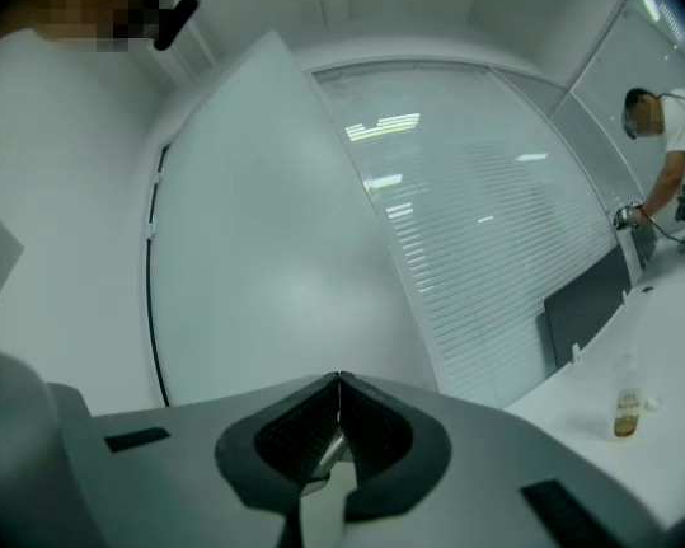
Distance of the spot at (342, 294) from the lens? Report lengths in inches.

Approximately 21.1 in

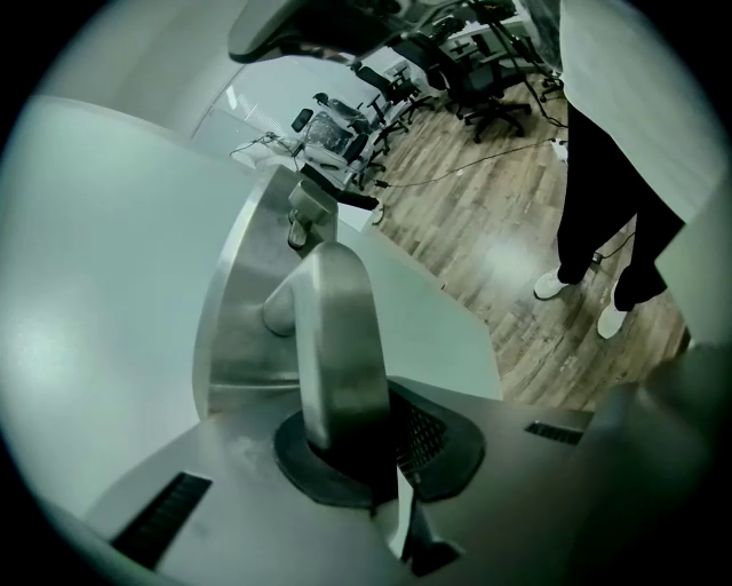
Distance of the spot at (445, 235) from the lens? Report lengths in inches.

Approximately 46.7 in

